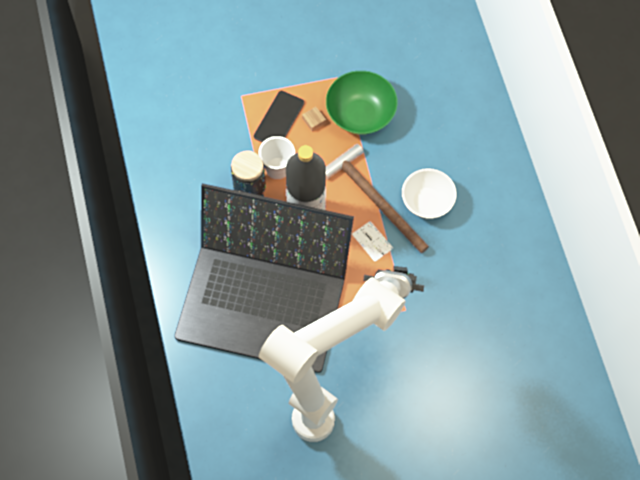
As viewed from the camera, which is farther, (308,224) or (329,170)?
(329,170)

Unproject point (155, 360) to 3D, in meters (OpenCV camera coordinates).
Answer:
(-0.458, 0.336, 3.532)

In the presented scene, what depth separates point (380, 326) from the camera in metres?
2.336

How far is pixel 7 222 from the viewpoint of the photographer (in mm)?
3698

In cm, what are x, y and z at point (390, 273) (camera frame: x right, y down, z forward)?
(13.8, 6.6, 248.7)

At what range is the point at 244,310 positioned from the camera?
2.843 meters

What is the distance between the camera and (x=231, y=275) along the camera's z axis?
2.877m

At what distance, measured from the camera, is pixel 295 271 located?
2882mm

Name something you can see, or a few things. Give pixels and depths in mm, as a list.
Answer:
- cup [276, 156]: 3001 mm

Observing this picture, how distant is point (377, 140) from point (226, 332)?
59.9 cm

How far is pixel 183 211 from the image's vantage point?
2955 millimetres

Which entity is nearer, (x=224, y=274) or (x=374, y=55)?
(x=224, y=274)

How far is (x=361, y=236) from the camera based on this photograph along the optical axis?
2929mm

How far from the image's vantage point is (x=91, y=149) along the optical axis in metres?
3.230

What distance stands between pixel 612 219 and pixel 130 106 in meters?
1.202

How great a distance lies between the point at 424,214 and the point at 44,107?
1451 millimetres

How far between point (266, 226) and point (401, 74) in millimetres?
578
